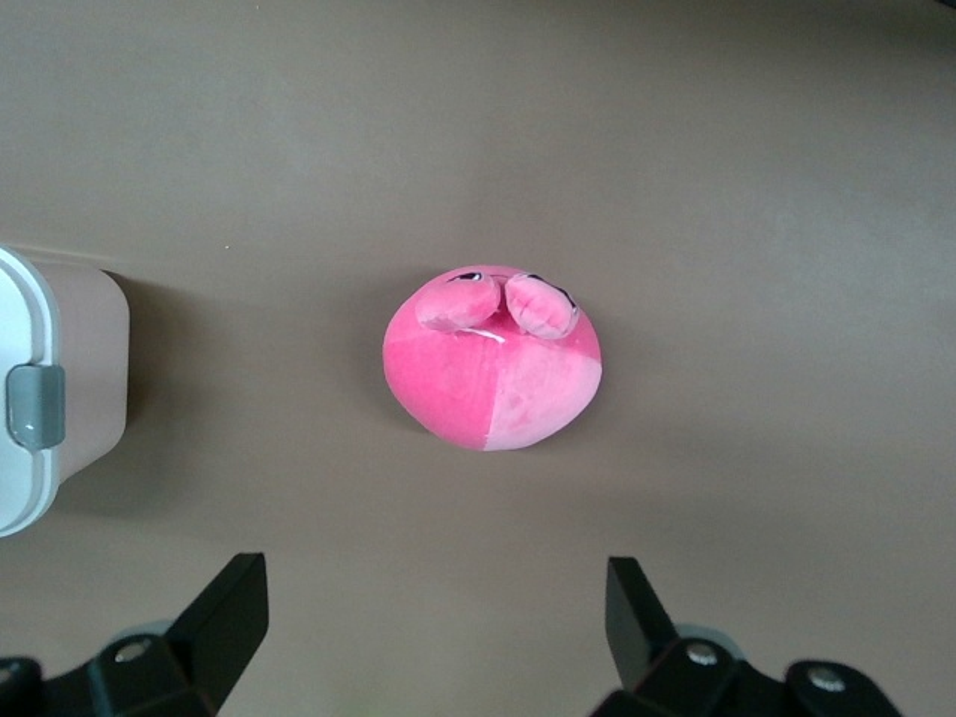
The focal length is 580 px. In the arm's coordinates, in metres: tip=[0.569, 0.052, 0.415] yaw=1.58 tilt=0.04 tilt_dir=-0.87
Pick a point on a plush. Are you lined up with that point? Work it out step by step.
Plush: at (489, 351)
Going straight down, the gripper lands at: (476, 388)
Gap right in the picture ≈ 0.010 m
Gap up in the picture ≈ 0.028 m
Picture right, in the arm's axes = (cos(yaw), sin(yaw)) = (cos(1.58), sin(1.58)) = (-0.009, 1.000)
Picture up, in the arm's axes = (-sin(yaw), cos(yaw)) = (-1.000, -0.009)
Move = gap right × picture right + gap up × picture up = 0.010 × (-0.009, 1.000) + 0.028 × (-1.000, -0.009) = (-0.028, 0.010) m
Goal = tip + move = (0.569, 0.052) + (-0.028, 0.010) = (0.541, 0.062) m
Length of the move = √((-0.028)² + 0.010²) = 0.030 m
Lined up (within 0.02 m)? 0.030 ≥ 0.02, so no
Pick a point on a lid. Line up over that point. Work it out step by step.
Lid: at (32, 377)
Going straight down, the gripper lands at: (476, 388)
Gap right in the picture ≈ -0.322 m
Gap up in the picture ≈ 0.016 m
Picture right, in the arm's axes = (cos(yaw), sin(yaw)) = (cos(1.58), sin(1.58)) = (-0.009, 1.000)
Picture up, in the arm's axes = (-sin(yaw), cos(yaw)) = (-1.000, -0.009)
Move = gap right × picture right + gap up × picture up = -0.322 × (-0.009, 1.000) + 0.016 × (-1.000, -0.009) = (-0.013, -0.322) m
Goal = tip + move = (0.569, 0.052) + (-0.013, -0.322) = (0.556, -0.270) m
Length of the move = √((-0.013)² + (-0.322)²) = 0.322 m
Lined up already (within 0.02 m)? 0.322 ≥ 0.02, so no
